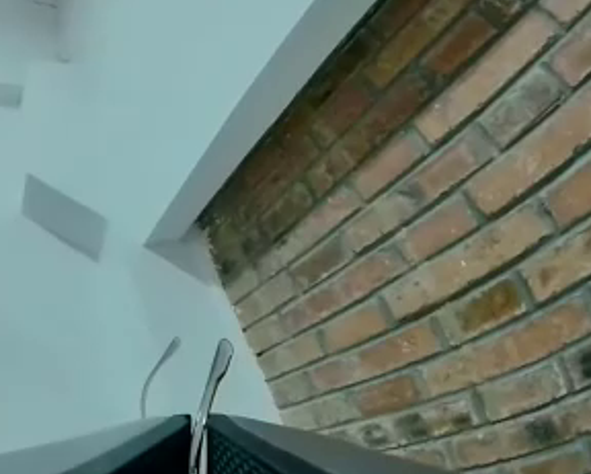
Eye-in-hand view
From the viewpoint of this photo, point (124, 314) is 564 mm away.
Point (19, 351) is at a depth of 405 mm.
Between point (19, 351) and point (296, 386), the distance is 546 mm.
